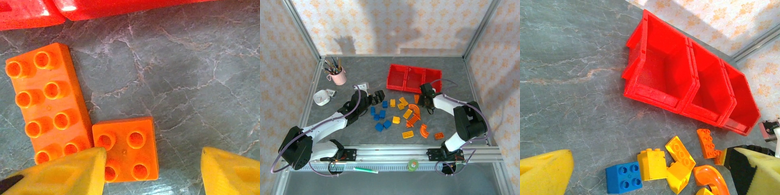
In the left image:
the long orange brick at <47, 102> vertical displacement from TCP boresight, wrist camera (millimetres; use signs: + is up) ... +22
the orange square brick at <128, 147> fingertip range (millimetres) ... 15
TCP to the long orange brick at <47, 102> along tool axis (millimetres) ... 16
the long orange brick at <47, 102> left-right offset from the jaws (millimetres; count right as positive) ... -57
